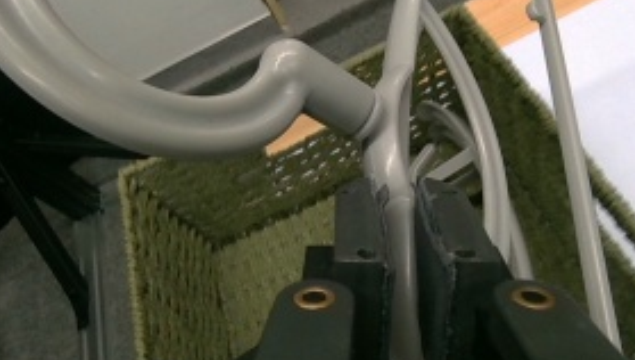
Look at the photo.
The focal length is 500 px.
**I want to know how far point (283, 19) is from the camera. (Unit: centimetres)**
152.0 centimetres

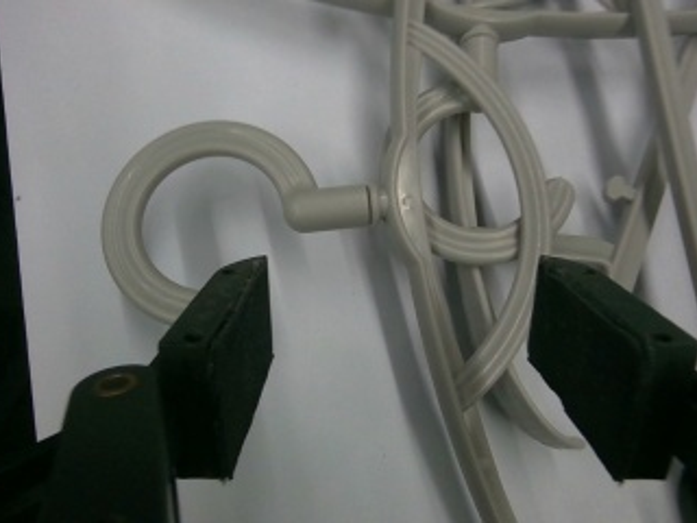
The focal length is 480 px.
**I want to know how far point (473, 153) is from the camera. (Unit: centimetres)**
18.1 centimetres

